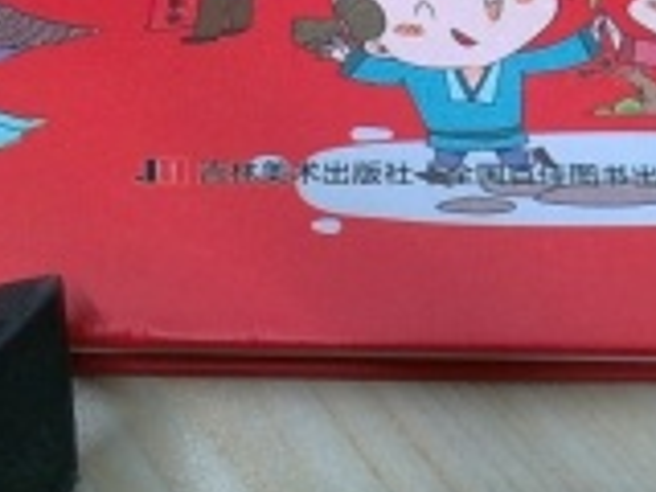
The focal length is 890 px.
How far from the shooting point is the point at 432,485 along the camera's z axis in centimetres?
9.7

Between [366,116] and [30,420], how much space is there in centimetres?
4.7

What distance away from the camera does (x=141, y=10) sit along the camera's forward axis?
10.9 cm

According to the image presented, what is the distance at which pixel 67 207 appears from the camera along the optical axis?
0.10m

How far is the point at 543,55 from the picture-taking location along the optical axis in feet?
0.34

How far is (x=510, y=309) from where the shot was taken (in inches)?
3.47

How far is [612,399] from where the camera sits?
9.9 centimetres

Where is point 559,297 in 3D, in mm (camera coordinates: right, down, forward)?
(23, 5, 88)

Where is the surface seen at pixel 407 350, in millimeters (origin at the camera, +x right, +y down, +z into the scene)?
(8, 11, 91)

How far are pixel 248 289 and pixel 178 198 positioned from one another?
0.53 inches

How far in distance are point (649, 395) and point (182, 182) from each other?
5.6 centimetres

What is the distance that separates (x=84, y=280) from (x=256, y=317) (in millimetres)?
18

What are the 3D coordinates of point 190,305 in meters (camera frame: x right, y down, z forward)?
(-0.014, 0.006, 0.091)

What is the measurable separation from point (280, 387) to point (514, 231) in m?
0.03

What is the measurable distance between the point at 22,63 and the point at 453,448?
67 mm

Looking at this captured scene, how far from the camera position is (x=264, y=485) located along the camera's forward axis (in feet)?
0.32

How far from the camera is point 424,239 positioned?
9.3 centimetres

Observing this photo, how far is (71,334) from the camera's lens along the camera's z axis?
0.09 meters
